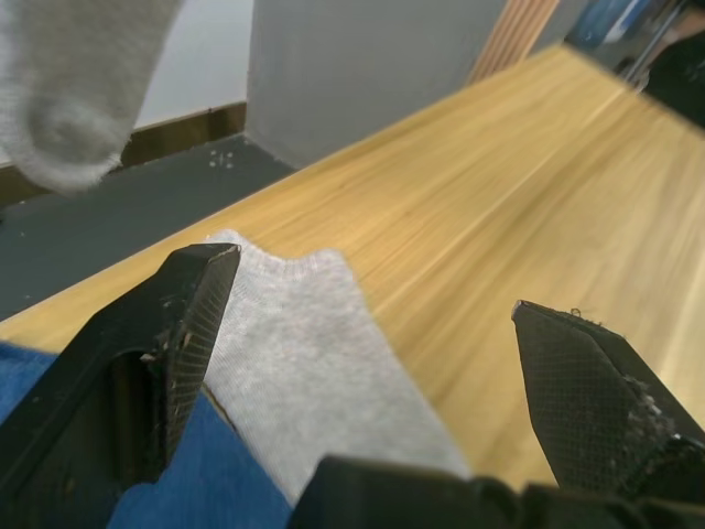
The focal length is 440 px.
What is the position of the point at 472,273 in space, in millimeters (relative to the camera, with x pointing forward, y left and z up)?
(256, -70, -5)

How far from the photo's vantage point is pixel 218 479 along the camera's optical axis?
0.171 metres

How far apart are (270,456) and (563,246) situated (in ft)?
0.714

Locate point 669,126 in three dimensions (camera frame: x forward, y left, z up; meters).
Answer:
(0.378, -0.281, 0.123)

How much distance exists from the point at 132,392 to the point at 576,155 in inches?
14.31

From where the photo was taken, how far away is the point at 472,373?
216 millimetres

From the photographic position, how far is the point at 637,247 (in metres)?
0.285

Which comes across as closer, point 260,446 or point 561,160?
point 260,446

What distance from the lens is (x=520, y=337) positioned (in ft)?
0.344

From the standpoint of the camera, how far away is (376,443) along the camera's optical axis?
0.187 m

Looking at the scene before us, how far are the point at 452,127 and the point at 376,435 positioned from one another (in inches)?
9.93

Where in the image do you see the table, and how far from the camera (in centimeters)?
[496, 186], 30.8 centimeters

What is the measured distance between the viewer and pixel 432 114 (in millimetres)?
355

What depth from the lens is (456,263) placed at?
10.20 inches

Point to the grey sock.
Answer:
(72, 78)

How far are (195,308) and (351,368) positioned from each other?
14.5cm

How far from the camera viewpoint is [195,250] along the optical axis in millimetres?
86

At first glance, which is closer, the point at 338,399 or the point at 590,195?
the point at 338,399

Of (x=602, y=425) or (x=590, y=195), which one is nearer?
(x=602, y=425)
